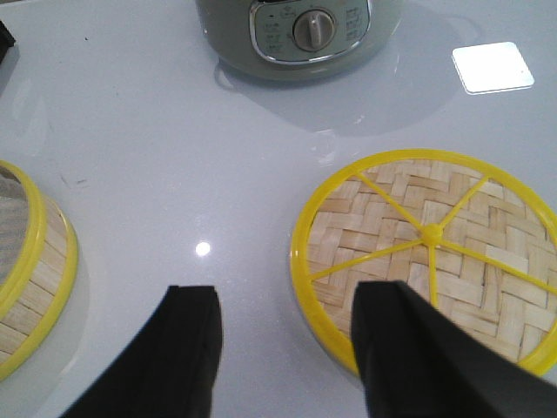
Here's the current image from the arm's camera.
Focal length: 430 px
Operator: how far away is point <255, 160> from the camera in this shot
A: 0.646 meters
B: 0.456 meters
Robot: B: 0.456 meters
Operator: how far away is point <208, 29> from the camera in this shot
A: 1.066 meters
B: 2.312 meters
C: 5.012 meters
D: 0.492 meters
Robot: D: 0.492 meters
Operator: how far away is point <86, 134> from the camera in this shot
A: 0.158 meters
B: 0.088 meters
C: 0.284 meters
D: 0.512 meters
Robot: D: 0.512 meters
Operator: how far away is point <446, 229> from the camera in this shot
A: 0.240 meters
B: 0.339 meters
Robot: B: 0.339 meters
